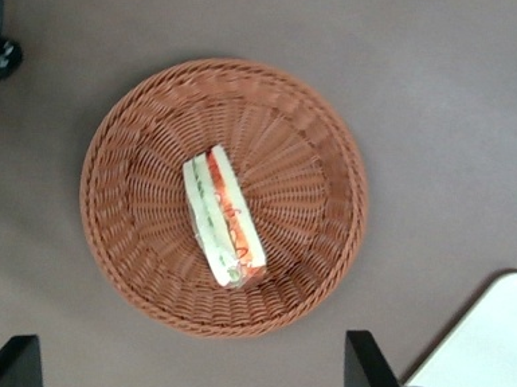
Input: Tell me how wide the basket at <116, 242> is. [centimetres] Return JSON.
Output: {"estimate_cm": 29.0}
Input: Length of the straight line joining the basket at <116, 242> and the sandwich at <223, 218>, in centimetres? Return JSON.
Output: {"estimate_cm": 13.6}
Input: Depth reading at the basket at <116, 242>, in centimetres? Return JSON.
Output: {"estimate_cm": 55.8}
